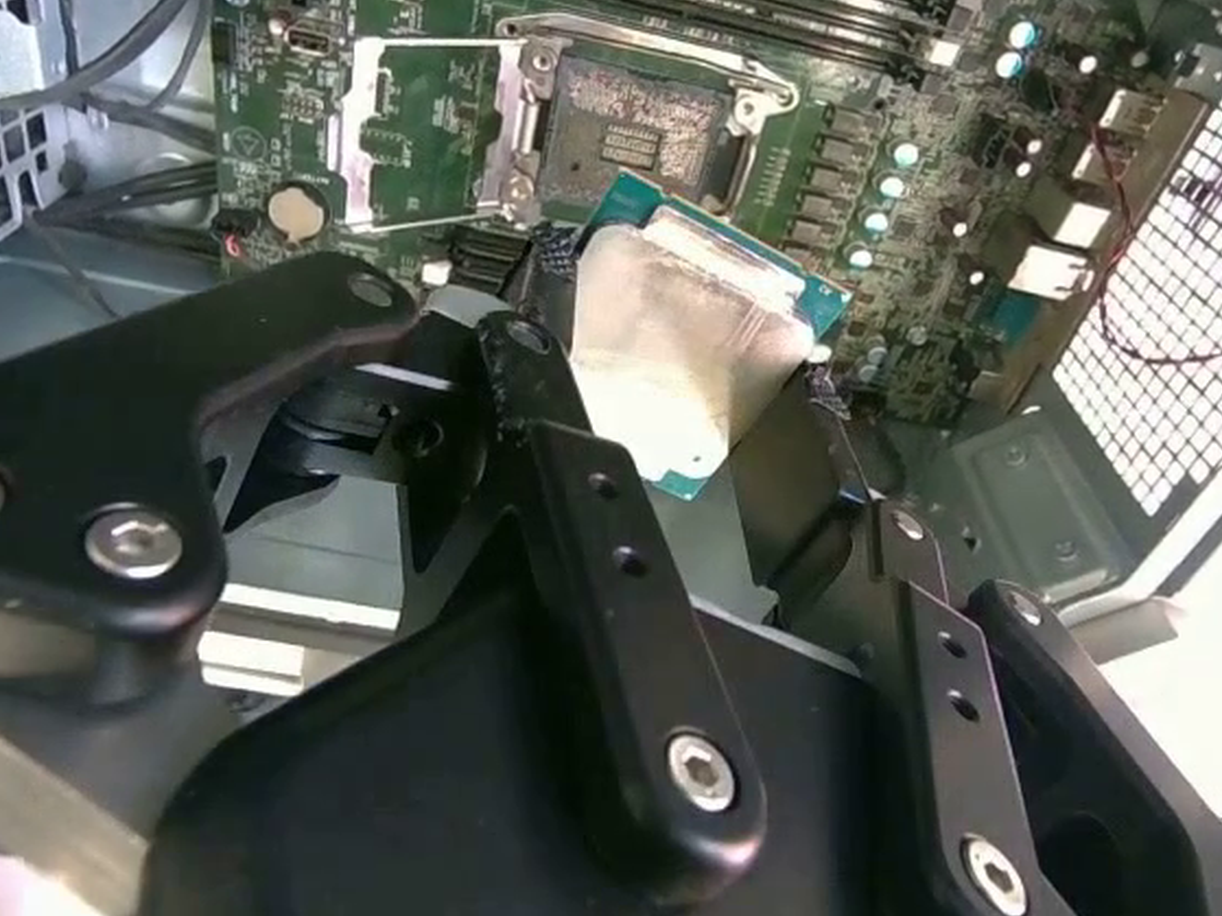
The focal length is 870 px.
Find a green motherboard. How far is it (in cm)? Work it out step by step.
Pixel: (844, 60)
Edge pixels: (221, 149), (1067, 149)
Size in pixels = 1067 − 221 = 846 px
Physical size ≈ 29.5 cm
Depth = focal length × physical size / size in pixels = 870 × 29.5 / 846 = 30.3 cm
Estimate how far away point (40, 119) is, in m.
0.304
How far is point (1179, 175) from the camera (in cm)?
26.4
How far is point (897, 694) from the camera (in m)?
0.083
